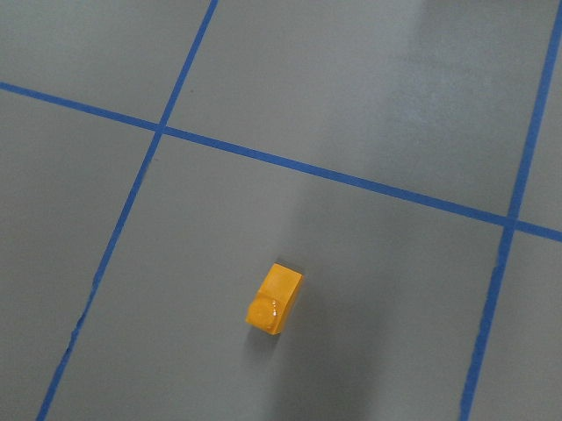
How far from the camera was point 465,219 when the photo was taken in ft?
1.328

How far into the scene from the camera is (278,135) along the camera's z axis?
18.18 inches

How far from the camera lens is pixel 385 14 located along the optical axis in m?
0.473

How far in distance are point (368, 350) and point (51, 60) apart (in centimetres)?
54.1

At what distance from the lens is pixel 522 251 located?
0.389 m

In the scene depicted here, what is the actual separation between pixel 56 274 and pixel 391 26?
0.482 metres

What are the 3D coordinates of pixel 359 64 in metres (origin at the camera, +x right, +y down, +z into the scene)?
(0.089, -0.166, 0.464)

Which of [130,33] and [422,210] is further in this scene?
[130,33]

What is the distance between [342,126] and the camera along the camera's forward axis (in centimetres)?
45.0

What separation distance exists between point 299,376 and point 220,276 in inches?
5.11

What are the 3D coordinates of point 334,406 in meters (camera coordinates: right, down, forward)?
(0.050, 0.189, 0.388)

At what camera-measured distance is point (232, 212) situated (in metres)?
0.450

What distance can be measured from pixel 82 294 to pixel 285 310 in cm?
24.0

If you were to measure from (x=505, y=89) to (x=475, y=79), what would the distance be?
32 millimetres

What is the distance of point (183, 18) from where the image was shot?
0.522 m

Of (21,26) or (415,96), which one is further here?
(21,26)

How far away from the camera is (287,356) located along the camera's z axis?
1.330 ft

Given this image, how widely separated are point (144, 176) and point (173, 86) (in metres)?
0.119

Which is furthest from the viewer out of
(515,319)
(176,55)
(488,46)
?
(176,55)

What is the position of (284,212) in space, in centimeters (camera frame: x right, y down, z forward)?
(0.2, 0.4, 44.0)

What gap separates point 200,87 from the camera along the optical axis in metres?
0.494

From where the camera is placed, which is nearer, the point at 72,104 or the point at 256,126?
the point at 256,126

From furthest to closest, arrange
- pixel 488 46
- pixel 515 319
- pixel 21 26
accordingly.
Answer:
pixel 21 26 > pixel 488 46 > pixel 515 319
